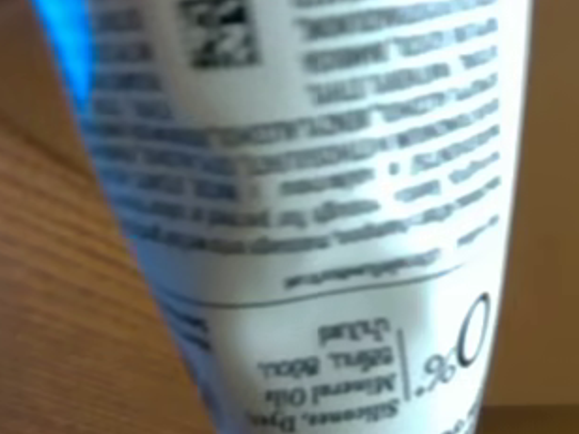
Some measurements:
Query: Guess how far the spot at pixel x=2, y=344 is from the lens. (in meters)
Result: Approximately 0.25 m.
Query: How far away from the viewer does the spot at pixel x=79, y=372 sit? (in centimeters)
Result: I'd estimate 28 cm.
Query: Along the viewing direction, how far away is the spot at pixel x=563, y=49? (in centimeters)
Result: Roughly 21 cm from the viewpoint.
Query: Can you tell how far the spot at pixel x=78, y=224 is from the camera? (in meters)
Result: I'd estimate 0.29 m.
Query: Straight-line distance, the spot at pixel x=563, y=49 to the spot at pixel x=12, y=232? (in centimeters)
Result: About 23 cm.
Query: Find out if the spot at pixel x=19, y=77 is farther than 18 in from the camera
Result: No
